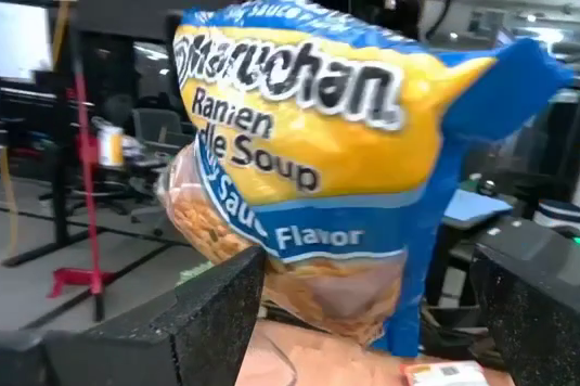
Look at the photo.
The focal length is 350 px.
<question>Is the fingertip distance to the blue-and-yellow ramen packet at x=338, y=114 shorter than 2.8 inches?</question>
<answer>Yep</answer>
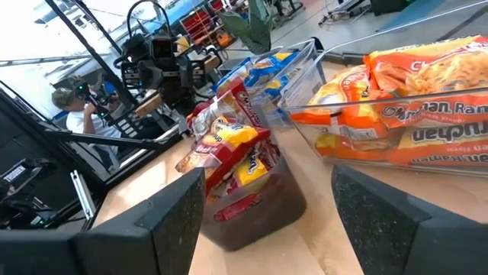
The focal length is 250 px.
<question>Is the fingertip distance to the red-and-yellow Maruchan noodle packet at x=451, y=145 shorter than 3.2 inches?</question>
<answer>Nope</answer>
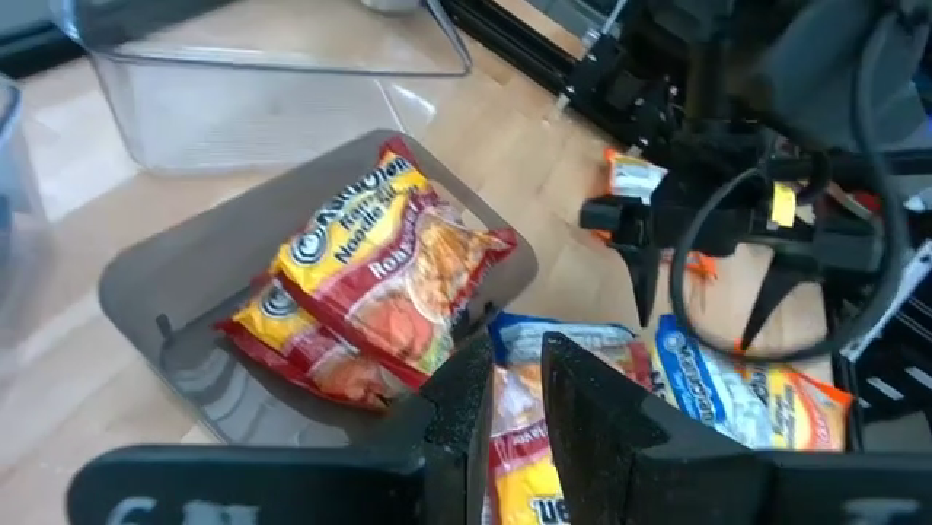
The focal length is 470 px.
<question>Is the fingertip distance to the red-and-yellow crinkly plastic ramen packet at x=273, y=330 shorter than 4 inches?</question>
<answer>Nope</answer>
